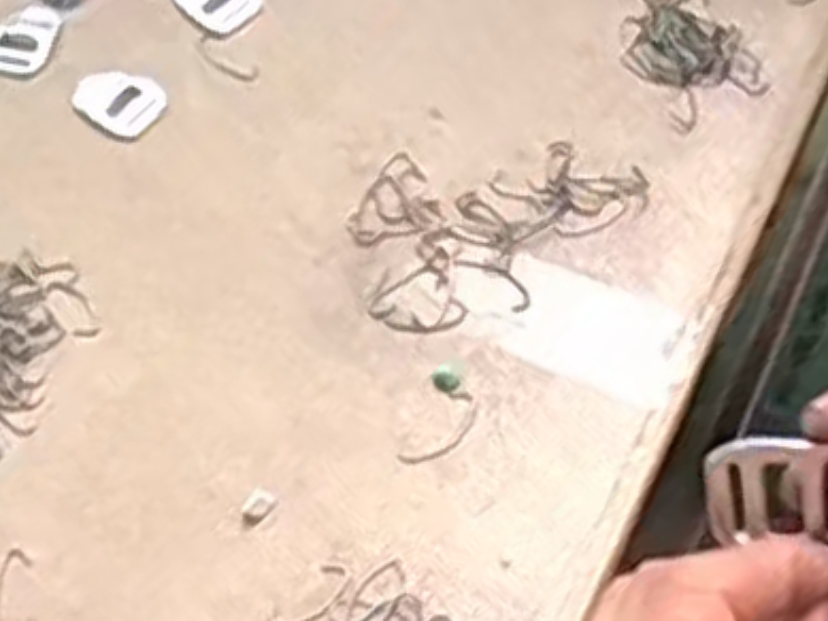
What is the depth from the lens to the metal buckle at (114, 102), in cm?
61.7
